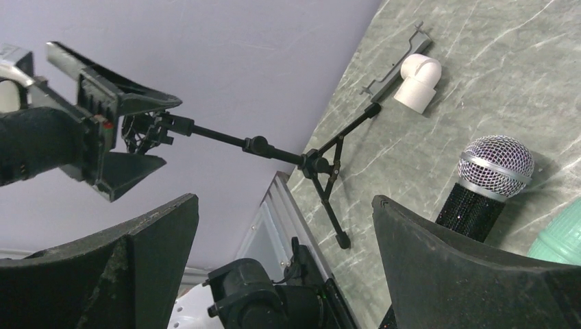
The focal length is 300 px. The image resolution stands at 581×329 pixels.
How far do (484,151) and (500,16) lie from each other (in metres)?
0.17

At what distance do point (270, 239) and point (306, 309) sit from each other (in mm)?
221

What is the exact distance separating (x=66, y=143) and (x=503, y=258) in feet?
1.06

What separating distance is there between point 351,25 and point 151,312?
53.9cm

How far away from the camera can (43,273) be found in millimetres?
60

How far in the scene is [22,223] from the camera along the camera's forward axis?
0.53 meters

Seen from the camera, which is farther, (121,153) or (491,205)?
(121,153)

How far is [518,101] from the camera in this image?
0.26 m

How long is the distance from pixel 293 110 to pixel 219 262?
1.331ft

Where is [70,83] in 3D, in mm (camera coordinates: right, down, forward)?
(-336, -118, 439)

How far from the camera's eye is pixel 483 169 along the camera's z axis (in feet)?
0.73

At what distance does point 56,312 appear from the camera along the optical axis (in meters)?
0.06

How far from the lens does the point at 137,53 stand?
1.471 feet

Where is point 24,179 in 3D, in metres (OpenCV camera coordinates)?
(-0.227, 0.014, 0.246)

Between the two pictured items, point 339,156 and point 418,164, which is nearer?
point 418,164

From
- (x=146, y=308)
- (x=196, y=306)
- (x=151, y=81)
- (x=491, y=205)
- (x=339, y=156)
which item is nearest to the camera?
(x=146, y=308)

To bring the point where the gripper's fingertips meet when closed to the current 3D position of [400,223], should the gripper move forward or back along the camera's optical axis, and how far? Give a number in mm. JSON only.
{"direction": "back", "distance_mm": 41}

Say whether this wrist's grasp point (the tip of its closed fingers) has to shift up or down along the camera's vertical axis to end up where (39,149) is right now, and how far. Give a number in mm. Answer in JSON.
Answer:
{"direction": "up", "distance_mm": 30}

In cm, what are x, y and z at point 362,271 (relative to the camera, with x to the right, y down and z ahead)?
(8.1, 13.3, 36.4)

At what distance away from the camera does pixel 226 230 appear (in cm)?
66.7

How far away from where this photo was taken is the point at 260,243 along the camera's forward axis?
0.62m

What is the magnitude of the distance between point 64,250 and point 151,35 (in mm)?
450

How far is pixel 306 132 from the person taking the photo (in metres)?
0.61

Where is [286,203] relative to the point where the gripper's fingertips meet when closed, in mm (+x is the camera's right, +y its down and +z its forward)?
(-12, 57, 417)

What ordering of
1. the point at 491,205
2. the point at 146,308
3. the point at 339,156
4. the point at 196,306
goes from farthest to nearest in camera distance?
the point at 339,156, the point at 196,306, the point at 491,205, the point at 146,308

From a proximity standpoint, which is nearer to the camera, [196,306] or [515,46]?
[515,46]

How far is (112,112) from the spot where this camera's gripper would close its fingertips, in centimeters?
20.4
